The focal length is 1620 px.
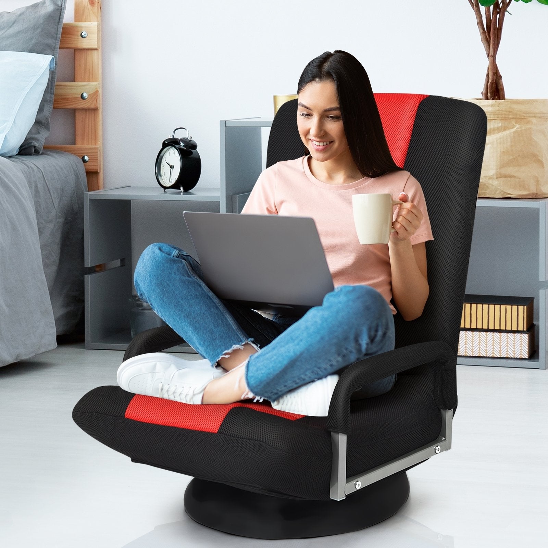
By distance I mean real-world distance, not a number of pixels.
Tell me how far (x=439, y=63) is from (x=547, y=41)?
43 cm

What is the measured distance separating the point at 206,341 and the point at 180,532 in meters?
0.39

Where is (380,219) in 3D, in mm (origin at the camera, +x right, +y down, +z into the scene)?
(173, -89, 2635)

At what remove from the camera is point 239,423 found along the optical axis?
8.66 ft

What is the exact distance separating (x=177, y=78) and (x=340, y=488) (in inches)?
164

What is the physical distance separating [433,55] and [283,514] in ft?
11.4

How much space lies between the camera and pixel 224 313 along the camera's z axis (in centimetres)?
296

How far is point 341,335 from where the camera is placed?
2610mm

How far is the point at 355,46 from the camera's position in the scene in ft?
20.5

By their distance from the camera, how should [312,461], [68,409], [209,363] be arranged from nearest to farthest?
[312,461] → [209,363] → [68,409]

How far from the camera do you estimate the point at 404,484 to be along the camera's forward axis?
3282mm

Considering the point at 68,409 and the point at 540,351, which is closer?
the point at 68,409

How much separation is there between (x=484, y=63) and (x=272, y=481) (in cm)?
370

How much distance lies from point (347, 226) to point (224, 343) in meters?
0.40

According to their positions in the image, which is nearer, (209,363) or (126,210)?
(209,363)

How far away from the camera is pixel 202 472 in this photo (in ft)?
8.93

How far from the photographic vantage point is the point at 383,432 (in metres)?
2.78

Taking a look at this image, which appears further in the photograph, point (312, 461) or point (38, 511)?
point (38, 511)

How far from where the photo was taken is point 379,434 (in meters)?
2.77

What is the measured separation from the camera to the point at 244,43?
645cm

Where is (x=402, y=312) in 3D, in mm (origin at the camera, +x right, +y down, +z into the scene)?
(254, 75, 3198)

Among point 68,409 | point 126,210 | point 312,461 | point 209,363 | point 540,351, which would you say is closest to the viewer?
point 312,461

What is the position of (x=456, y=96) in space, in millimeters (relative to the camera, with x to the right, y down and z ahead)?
(684, -666, 6072)
